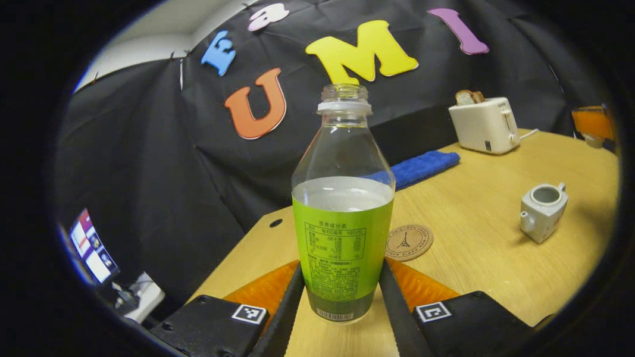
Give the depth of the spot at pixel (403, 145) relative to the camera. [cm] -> 54.9 cm
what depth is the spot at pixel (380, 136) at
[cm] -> 55.4 cm
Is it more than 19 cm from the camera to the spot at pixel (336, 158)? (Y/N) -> N
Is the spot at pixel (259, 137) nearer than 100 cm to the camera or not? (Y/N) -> Y
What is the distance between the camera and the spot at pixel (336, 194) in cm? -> 8.9 cm
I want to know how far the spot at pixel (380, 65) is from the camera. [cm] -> 48.6 cm
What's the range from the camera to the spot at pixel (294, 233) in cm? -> 44.4 cm
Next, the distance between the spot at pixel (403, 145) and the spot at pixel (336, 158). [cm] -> 53.6 cm
